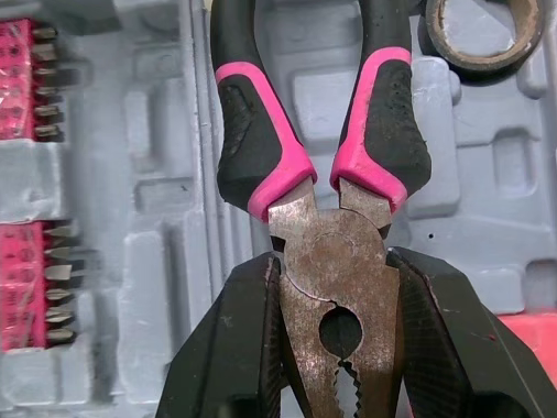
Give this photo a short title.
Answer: Gripping Pliers Above a Toolbox Tray
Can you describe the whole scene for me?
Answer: A gripper with two dark fingers is holding a pair of worn, rusty-looking pliers over a grey molded plastic tray. Pink holders filled with metal bits sit along the left side, and a roll of tape lies at the top right. Part of something red shows at the right edge.
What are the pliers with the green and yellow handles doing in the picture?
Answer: The handles are actually black and pink; the pliers are held between the gripper's fingers.
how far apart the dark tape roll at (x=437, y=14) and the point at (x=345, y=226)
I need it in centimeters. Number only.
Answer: 10.7
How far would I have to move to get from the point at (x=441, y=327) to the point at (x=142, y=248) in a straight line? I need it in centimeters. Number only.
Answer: 12.1
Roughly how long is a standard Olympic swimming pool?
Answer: An Olympic swimming pool is 50 metres long.
